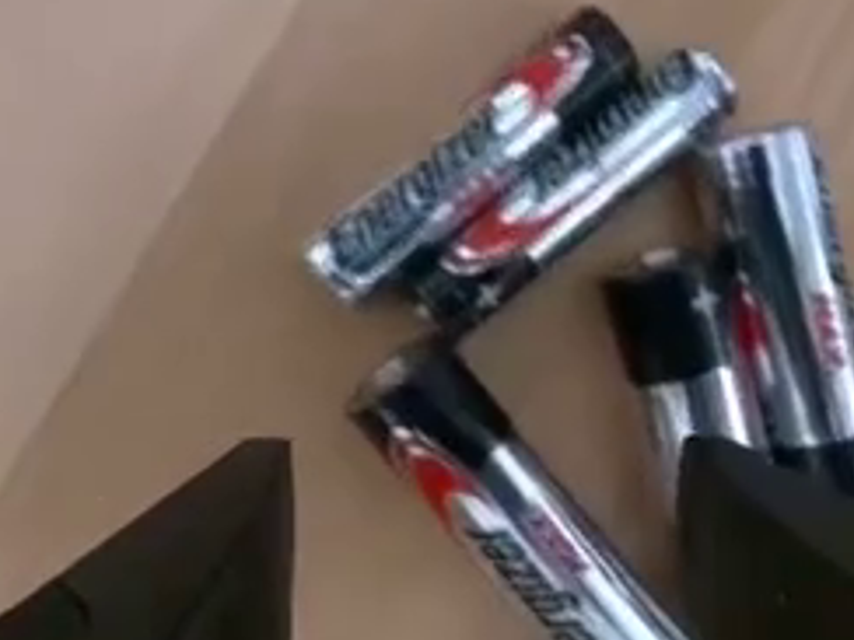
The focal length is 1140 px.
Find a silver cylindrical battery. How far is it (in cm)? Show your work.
Location: (666, 320)
Opposite edges: (637, 388), (737, 356)
Span in pixels = √((737 - 637)² + (388 - 356)²) = 105 px
Actual span ≈ 1.2 cm
Depth = focal length · actual span / span in pixels = 1140 · 1.2 / 105 = 13.0 cm
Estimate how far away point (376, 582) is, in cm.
13.3
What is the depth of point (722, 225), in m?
0.128
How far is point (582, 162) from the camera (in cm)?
12.5
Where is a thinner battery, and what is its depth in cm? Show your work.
Location: (572, 75)
Opposite edges: (325, 285), (620, 33)
Span in pixels = √((620 - 325)² + (285 - 33)²) = 388 px
Actual span ≈ 4.2 cm
Depth = focal length · actual span / span in pixels = 1140 · 4.2 / 388 = 12.3 cm
